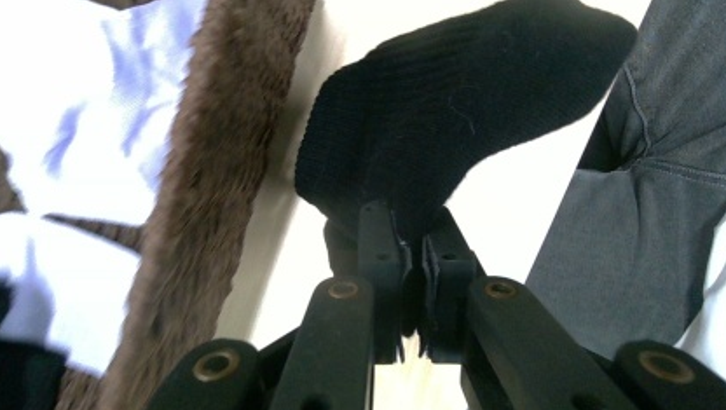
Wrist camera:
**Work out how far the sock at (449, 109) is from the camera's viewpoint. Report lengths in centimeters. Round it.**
It's about 11 cm away.

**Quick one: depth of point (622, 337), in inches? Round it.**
Maybe 14 in.

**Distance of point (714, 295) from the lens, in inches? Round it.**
Somewhere near 12 in.

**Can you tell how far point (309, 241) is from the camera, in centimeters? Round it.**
23 cm, roughly.

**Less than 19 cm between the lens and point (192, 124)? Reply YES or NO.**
YES.

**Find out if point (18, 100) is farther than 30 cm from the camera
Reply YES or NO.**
NO.

